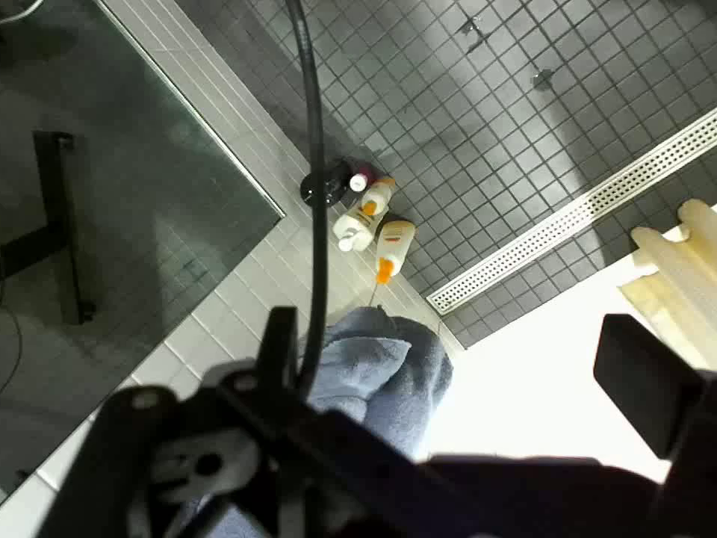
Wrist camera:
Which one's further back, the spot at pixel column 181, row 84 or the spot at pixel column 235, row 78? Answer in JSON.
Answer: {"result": "spot at pixel column 235, row 78"}
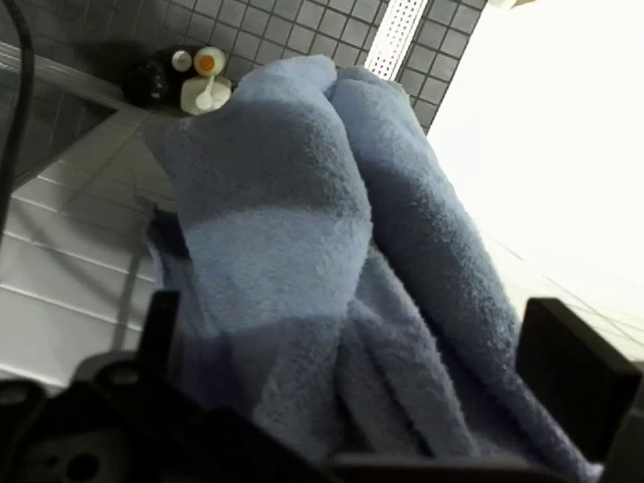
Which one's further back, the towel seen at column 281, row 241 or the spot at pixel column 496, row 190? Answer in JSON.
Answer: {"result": "spot at pixel column 496, row 190"}
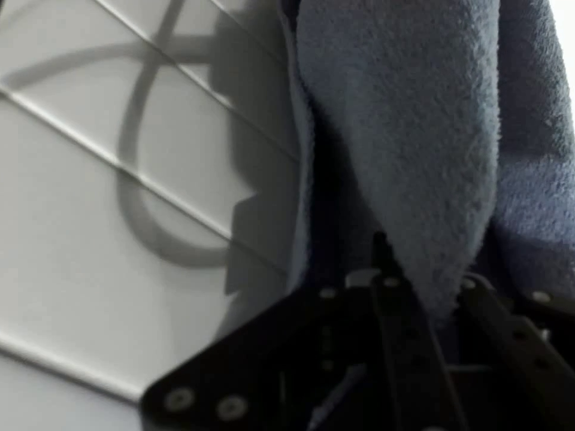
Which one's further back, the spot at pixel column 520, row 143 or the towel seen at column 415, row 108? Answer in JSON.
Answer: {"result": "spot at pixel column 520, row 143"}
